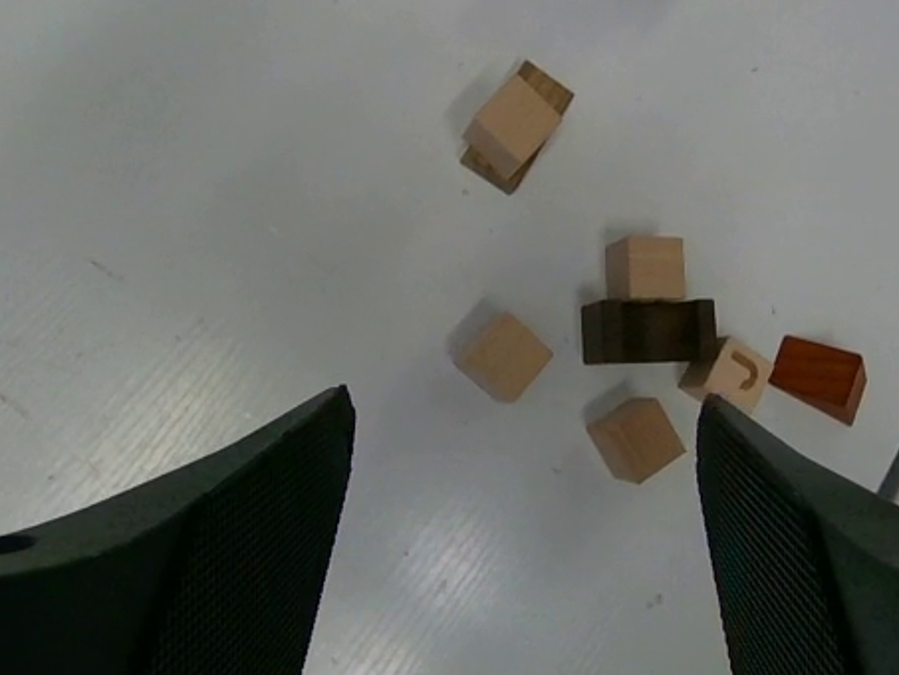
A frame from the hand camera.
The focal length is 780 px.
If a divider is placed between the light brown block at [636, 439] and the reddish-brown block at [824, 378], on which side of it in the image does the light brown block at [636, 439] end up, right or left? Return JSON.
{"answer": "left"}
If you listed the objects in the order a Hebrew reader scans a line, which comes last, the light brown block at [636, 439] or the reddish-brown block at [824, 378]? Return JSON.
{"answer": "the light brown block"}
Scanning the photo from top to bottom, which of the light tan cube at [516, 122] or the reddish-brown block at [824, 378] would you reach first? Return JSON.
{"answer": "the light tan cube"}
